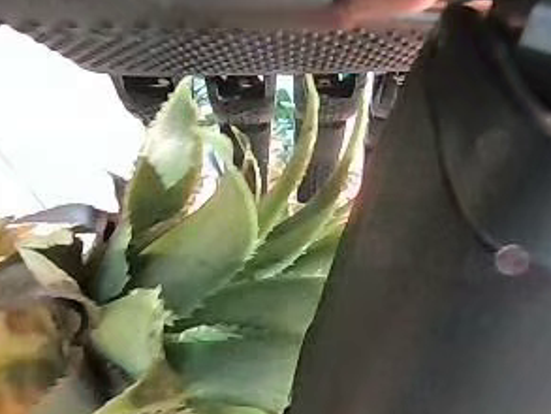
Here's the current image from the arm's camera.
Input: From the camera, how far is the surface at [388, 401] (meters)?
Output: About 0.064 meters.
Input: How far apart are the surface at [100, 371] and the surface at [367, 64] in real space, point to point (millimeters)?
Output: About 68 millimeters.
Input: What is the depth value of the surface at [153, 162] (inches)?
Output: About 4.1 inches.
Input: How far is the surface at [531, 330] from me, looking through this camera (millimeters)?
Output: About 54 millimeters.
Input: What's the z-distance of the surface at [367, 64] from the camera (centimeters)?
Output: About 8.5 centimeters.
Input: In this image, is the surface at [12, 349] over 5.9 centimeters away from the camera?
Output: Yes.
